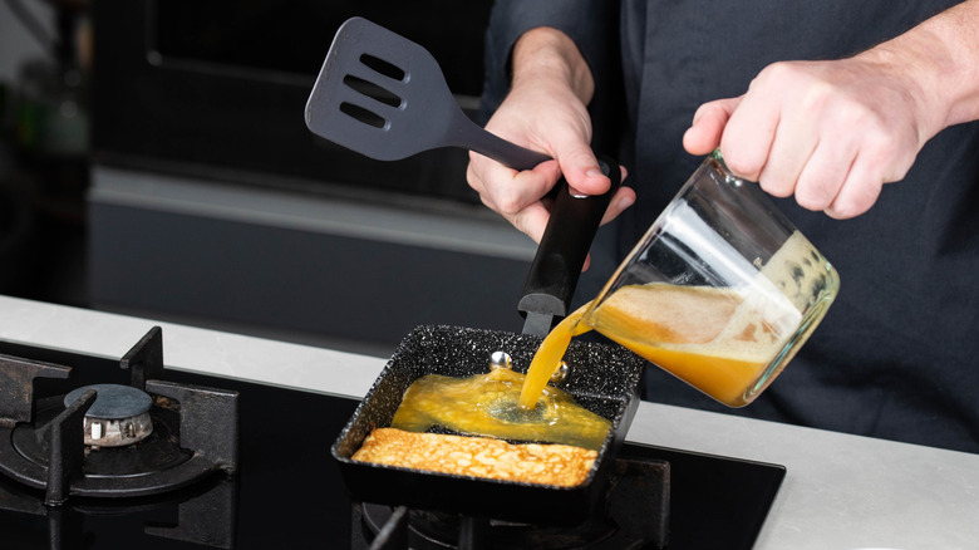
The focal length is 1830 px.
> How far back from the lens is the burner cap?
about 40.8 inches
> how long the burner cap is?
about 2.0 inches
